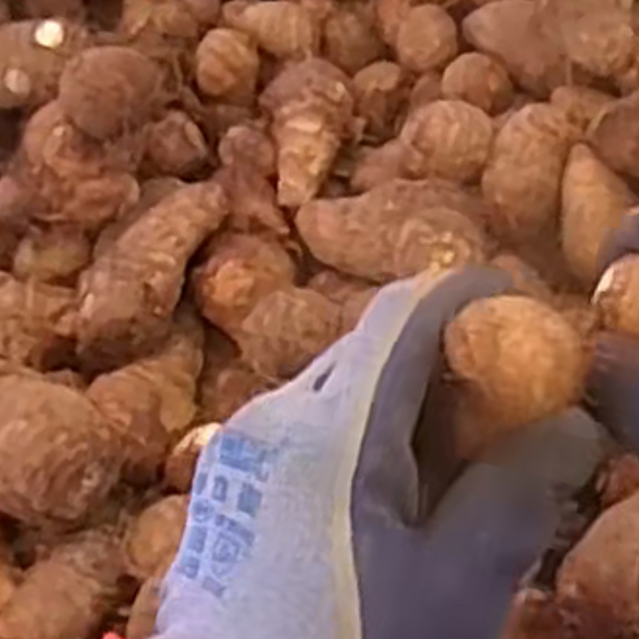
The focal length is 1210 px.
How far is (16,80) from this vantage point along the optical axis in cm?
60.3

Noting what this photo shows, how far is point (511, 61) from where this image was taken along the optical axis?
57.1cm

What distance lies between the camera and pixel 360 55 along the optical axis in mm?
617

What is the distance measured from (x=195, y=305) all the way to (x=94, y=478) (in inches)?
4.26

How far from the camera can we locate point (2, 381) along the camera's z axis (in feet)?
1.629

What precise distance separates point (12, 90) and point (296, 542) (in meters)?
0.386

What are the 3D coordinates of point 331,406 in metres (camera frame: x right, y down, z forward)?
(0.003, 0.020, 0.293)

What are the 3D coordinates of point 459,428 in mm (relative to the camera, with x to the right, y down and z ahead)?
(37, 28, 318)

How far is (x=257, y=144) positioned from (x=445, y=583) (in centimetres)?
33.2

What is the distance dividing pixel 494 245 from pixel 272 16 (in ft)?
0.619

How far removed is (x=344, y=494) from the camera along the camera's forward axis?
0.288 meters

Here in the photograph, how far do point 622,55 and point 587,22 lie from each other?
2.2 cm

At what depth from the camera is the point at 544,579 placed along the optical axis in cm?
42.8

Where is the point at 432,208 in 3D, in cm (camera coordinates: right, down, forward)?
(4.8, -4.7, 51.2)

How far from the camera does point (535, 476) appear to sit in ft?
0.999

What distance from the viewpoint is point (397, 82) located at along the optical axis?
1.962 feet

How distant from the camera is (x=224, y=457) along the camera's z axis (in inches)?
12.11
